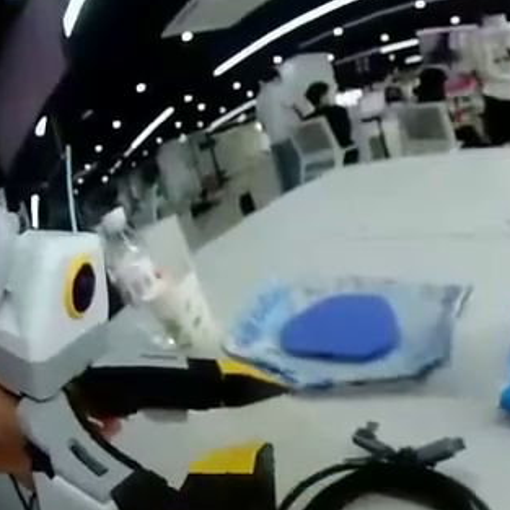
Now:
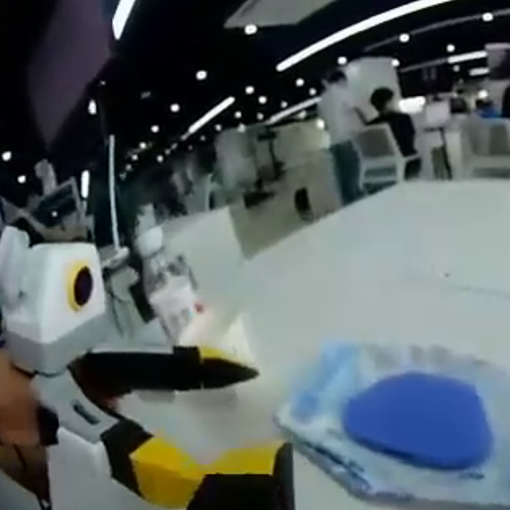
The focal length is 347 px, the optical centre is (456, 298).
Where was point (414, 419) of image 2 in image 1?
[335, 327]
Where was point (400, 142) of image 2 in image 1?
[337, 134]
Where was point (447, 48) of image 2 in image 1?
[381, 38]
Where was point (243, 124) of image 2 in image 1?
[184, 134]
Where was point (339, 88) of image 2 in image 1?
[275, 87]
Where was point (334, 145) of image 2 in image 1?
[274, 146]
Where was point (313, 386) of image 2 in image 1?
[254, 320]
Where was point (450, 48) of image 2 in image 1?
[384, 38]
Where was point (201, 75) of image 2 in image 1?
[140, 88]
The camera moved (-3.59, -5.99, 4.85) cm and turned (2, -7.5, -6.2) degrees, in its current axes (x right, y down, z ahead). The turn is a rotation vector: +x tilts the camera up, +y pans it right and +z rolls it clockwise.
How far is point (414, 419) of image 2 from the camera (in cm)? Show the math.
In image 1: (335, 327)
Lens distortion: too large to triangulate
Depth by eye ≈ 23.1 cm
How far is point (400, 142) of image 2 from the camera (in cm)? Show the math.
In image 1: (337, 134)
Lens distortion: too large to triangulate
Depth by eye ≈ 263.9 cm
